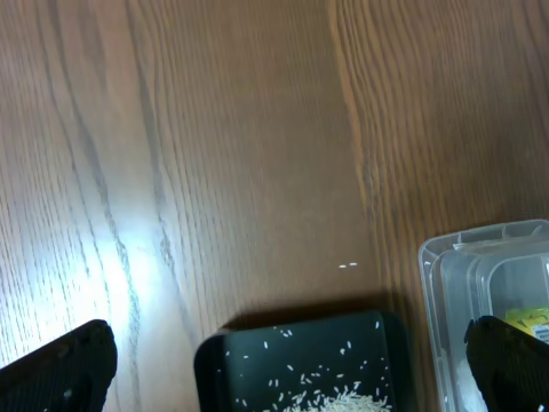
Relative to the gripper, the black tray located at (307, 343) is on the right.
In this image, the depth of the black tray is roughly 36.2 cm.
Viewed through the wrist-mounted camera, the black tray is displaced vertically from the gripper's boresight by 20.7 cm down.
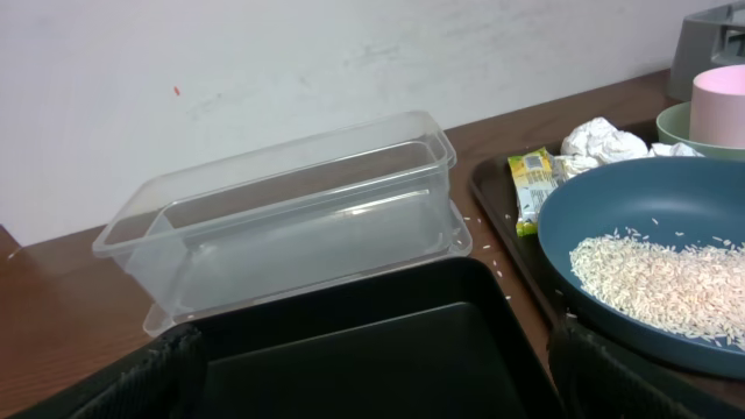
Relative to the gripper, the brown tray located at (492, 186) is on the right.
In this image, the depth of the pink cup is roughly 32.0 cm.
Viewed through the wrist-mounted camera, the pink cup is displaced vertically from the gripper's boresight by 1.4 cm up.
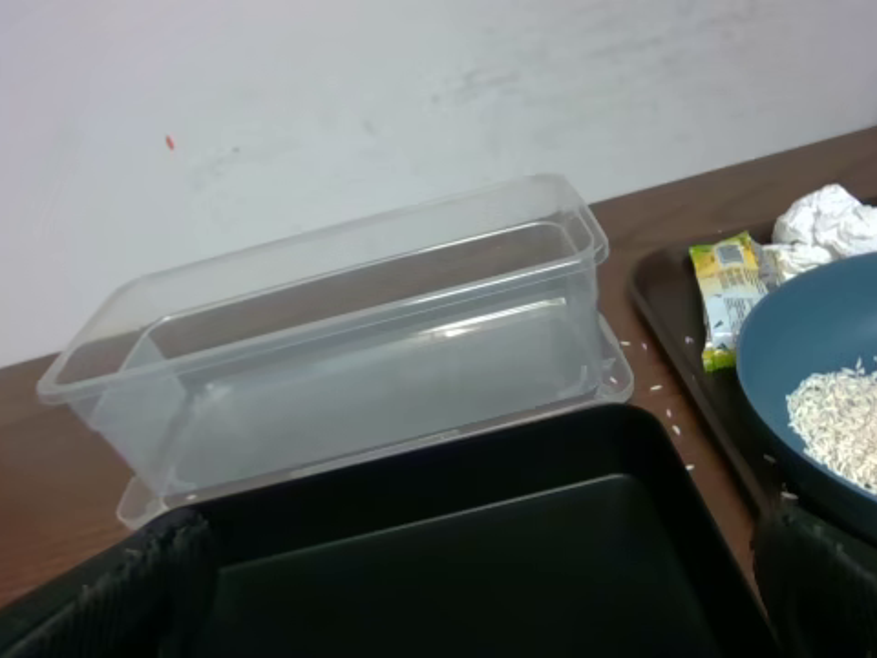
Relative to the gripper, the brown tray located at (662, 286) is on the right.
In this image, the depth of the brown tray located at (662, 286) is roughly 45.7 cm.
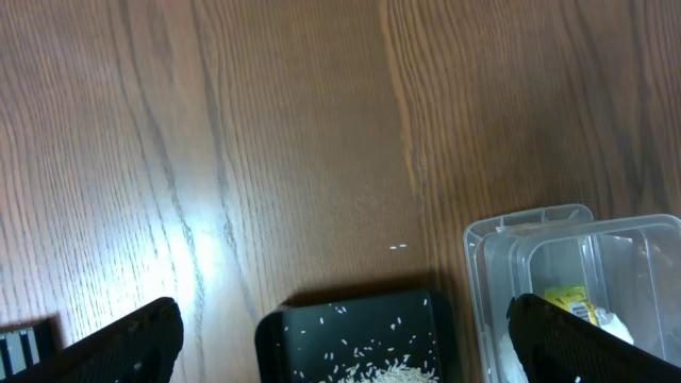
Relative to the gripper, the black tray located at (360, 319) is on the right.
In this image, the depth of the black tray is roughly 36.2 cm.
